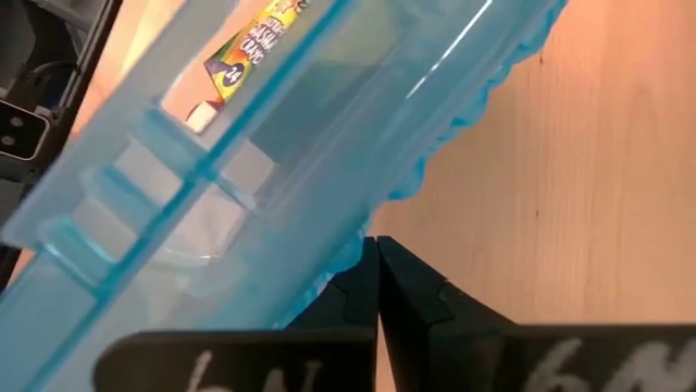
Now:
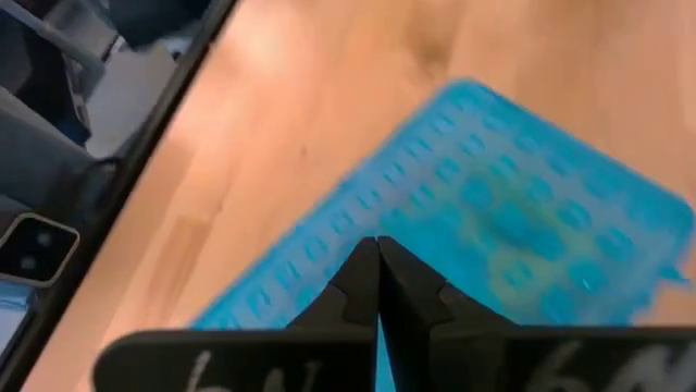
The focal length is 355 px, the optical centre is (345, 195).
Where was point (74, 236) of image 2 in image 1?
[44, 124]
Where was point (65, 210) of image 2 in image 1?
[32, 102]
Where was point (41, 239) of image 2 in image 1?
[14, 121]
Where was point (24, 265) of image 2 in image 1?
[5, 141]
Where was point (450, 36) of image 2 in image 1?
out of view
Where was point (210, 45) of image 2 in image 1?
out of view
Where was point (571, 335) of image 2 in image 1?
on the gripper
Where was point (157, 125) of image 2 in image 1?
[101, 29]
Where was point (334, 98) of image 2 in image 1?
out of view
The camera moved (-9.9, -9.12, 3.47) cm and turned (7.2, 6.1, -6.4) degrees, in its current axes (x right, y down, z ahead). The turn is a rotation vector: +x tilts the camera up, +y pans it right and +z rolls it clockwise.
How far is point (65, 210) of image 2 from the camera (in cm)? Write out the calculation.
In image 1: (32, 102)
Lens distortion: small
With the camera's turn undone = (32, 102) rotated by (-7.2, -6.1, 6.4) degrees = (-19, 103)
Parallax in y = 103 - 210 = -107 px
Pixels from centre = 103 - 195 = -92 px
Depth = (focal length × move down - pixels from centre × move ahead) / parallax = (355 × (-9.12) - (-92) × 3.47) / (-107) = (-3237.6 - (-319.24)) / (-107) = -2918.36 / (-107) = 27.3 cm
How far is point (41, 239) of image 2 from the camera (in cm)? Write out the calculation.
In image 1: (14, 121)
Lens distortion: small
With the camera's turn undone = (14, 121) rotated by (-7.2, -6.1, 6.4) degrees = (-45, 119)
Parallax in y = 119 - 239 = -120 px
Pixels from centre = 119 - 195 = -76 px
Depth = (focal length × move down - pixels from centre × move ahead) / parallax = (355 × (-9.12) - (-76) × 3.47) / (-120) = (-3237.6 - (-263.72)) / (-120) = -2973.88 / (-120) = 24.8 cm
